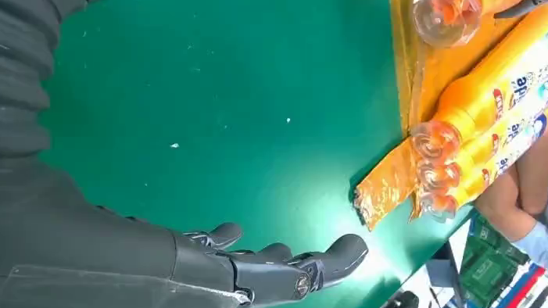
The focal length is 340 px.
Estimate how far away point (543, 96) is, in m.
0.49
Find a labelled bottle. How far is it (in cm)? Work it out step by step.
Pixel: (441, 205)
Endpoints: (426, 212), (542, 133)
Size in pixels = sqrt((542 - 426)**2 + (212 - 133)**2) = 140 px
True size ~ 24.3 cm
Distance = focal length * true size / size in pixels = 340 * 24.3 / 140 = 59.0 cm
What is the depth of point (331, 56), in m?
0.32
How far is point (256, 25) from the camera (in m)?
0.26
